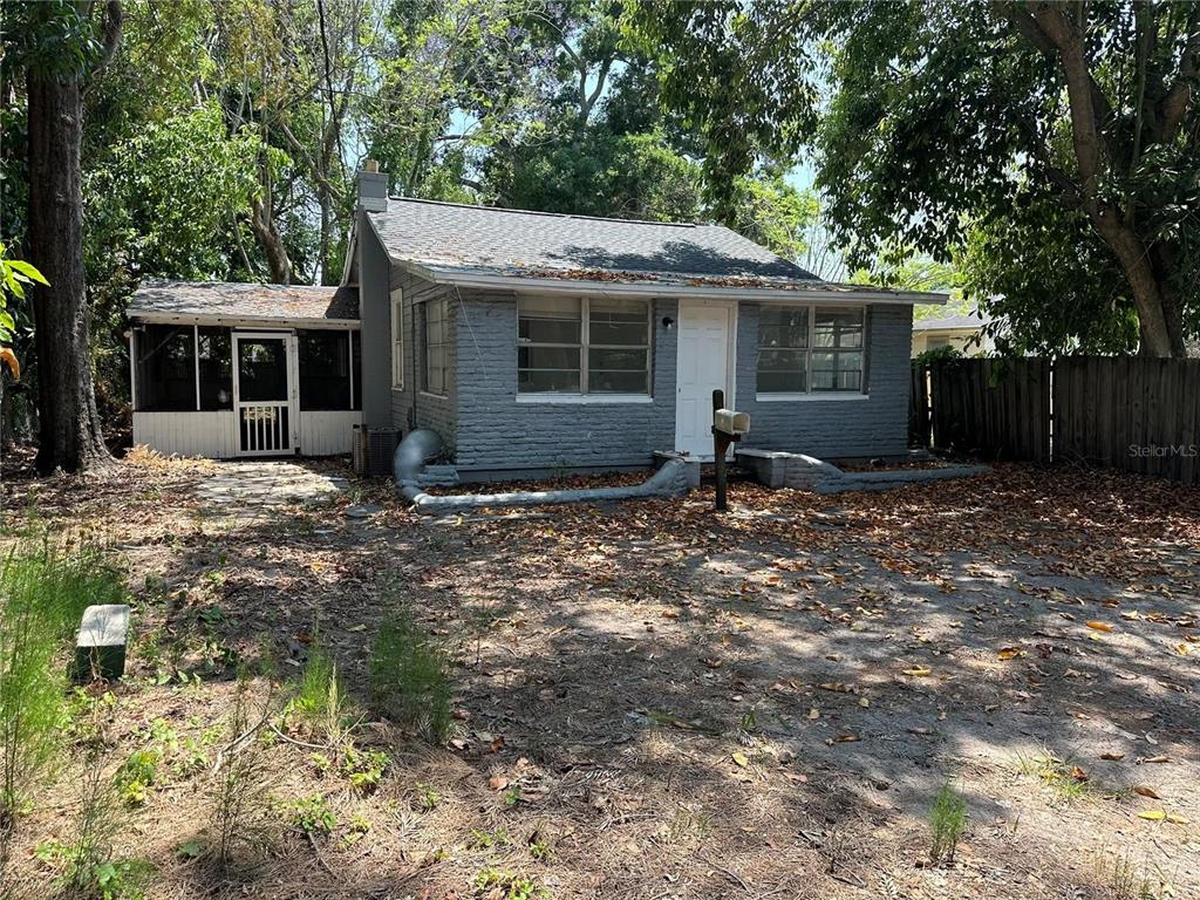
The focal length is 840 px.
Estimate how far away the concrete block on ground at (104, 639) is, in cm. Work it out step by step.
Edges: (94, 604), (86, 683)
Physical size: about 38.9 cm
Size in pixels = sqrt((94 - 86)^2 + (683 - 604)^2) = 79 px
Depth = focal length * physical size / size in pixels = 840 * 38.9 / 79 = 413.6 cm
